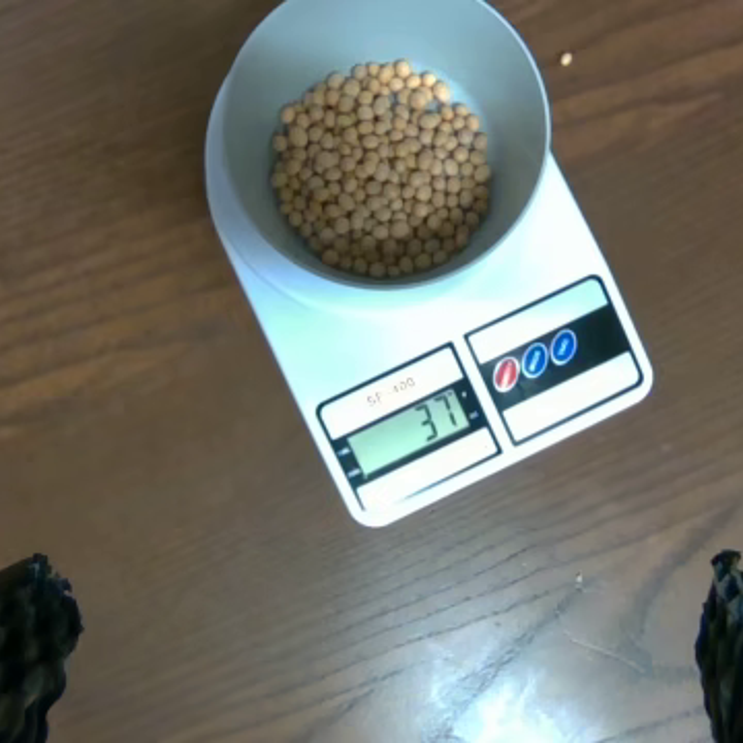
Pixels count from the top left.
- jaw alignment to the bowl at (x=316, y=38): 3.0 cm to the left / 7.5 cm up
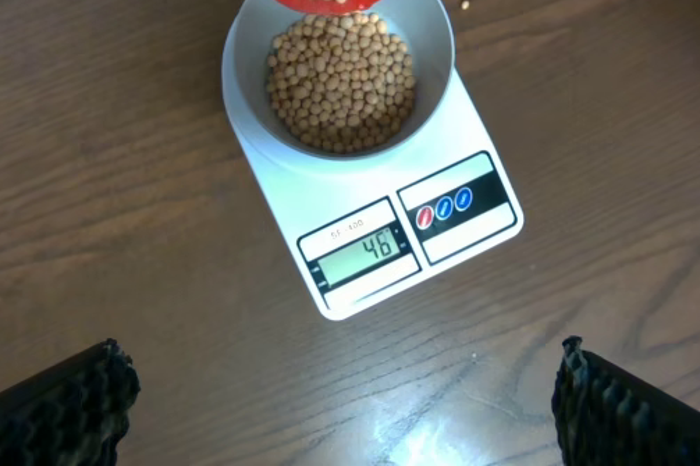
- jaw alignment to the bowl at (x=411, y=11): 3.7 cm to the right / 6.3 cm up
